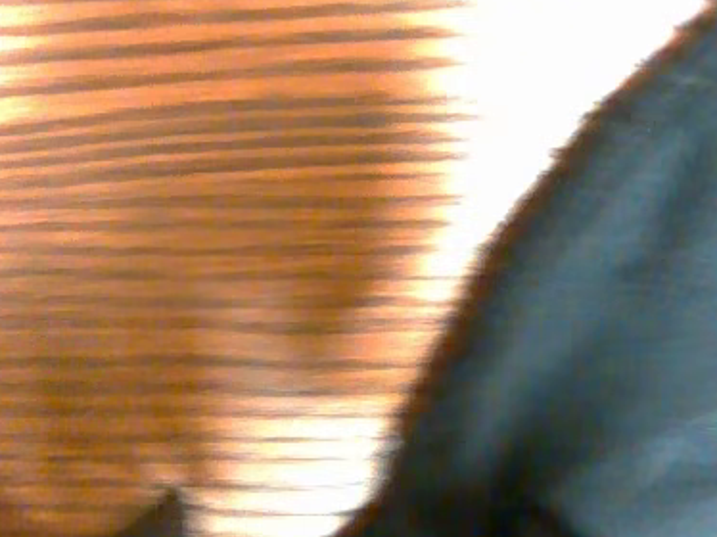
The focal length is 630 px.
[request] What lateral offset separates the black fabric located at (693, 392) from the gripper's fingertips? Give it in meters.
[reply] 0.049 m to the right
[request] What's the distance from my viewpoint to the black fabric located at (693, 392)? Give it in meters.
[reply] 0.089 m
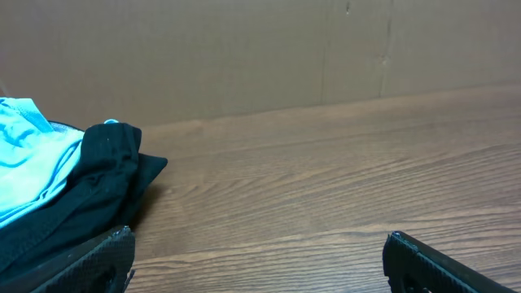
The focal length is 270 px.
[request] What lateral offset separates the dark fabric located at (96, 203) from the gripper's fingertips? Give it in meters.
[reply] 0.153 m to the left
[request] What's the distance from my viewpoint to the dark fabric? Give it in meters.
[reply] 0.244 m
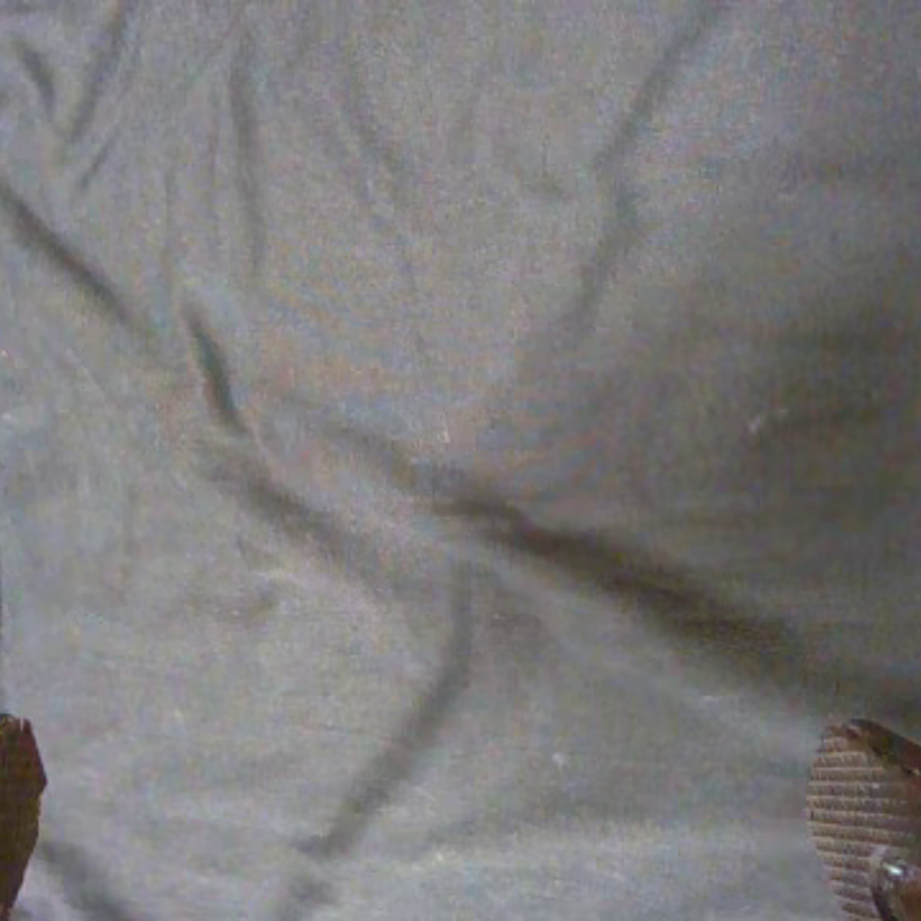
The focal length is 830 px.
[request] What's the distance from my viewpoint to the black fabric located at (428, 408)? Give it in meters.
[reply] 0.213 m
